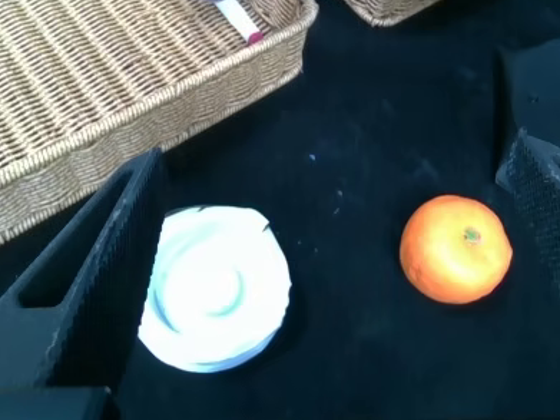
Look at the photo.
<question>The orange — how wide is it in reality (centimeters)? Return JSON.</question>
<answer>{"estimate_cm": 7.3}</answer>
